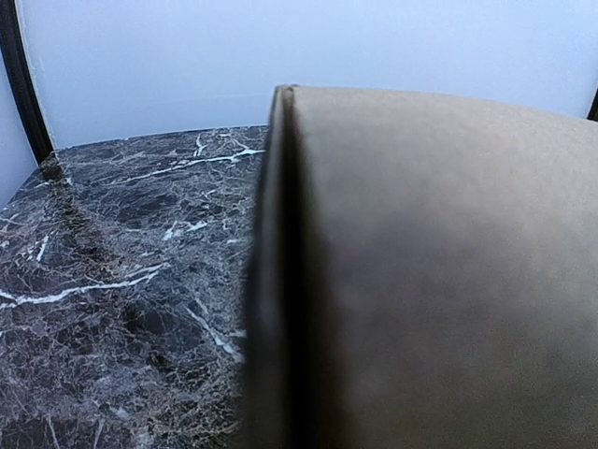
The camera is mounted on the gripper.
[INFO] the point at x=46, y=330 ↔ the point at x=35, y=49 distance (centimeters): 46.7
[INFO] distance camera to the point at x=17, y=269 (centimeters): 24.2
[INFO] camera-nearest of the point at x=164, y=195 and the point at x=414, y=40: point at x=164, y=195
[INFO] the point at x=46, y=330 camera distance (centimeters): 19.7
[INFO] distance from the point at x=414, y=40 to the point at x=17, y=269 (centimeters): 61.2
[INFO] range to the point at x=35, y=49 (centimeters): 35.6
